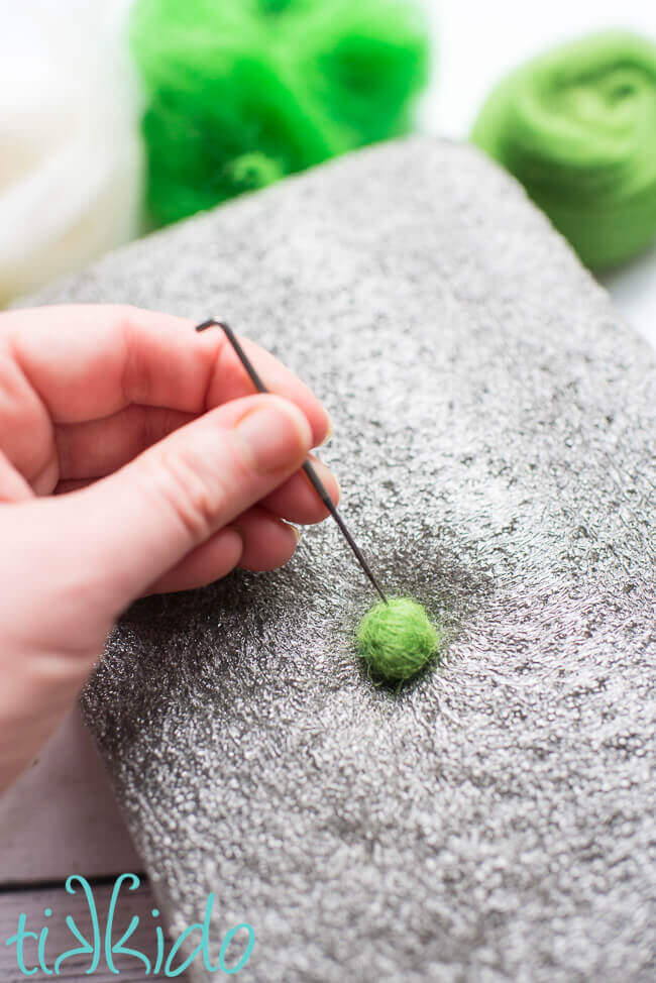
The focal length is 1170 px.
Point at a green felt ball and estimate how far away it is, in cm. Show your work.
Location: (397, 639)
Opposite edges: (392, 679), (403, 597)
Apparent span = sqrt((403 - 392)**2 + (679 - 597)**2) = 83 px
Physical span ~ 1.7 cm
Distance from the camera = focal length * physical span / apparent span = 1170 * 1.7 / 83 = 24.0 cm
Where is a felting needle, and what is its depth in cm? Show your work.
Location: (307, 463)
Opposite edges: (214, 318), (386, 603)
Apparent span = sqrt((386 - 214)**2 + (603 - 318)**2) = 333 px
Physical span ~ 6.7 cm
Distance from the camera = focal length * physical span / apparent span = 1170 * 6.7 / 333 = 23.5 cm
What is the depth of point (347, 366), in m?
0.27
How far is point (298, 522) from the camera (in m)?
0.25
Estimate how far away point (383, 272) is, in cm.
28.6
